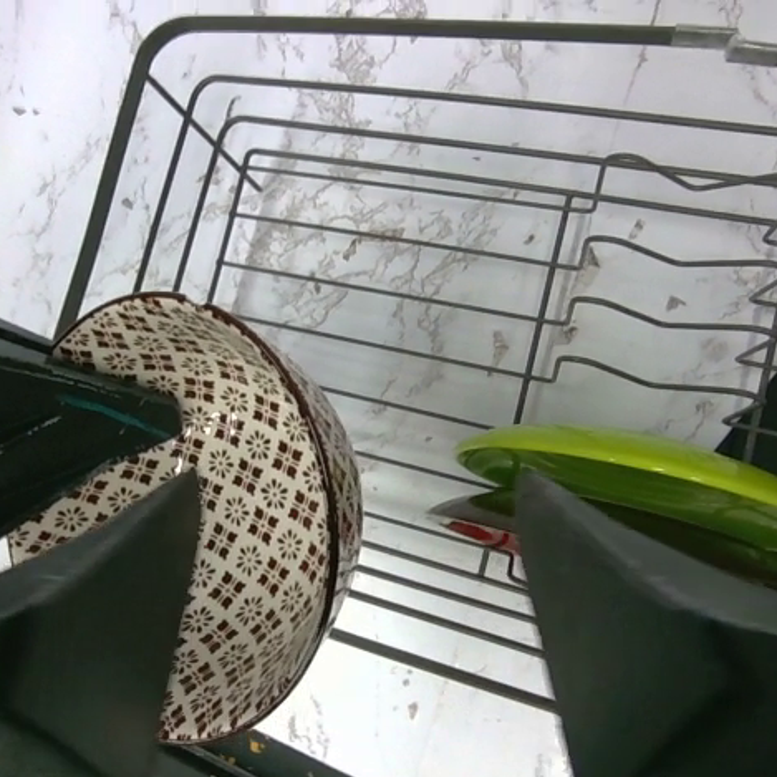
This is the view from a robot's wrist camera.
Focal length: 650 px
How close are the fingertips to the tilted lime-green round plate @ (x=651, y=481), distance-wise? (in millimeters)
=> 108mm.
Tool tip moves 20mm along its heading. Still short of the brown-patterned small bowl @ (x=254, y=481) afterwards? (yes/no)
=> Yes.
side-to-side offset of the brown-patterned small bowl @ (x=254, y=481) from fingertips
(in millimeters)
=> Left 33mm.
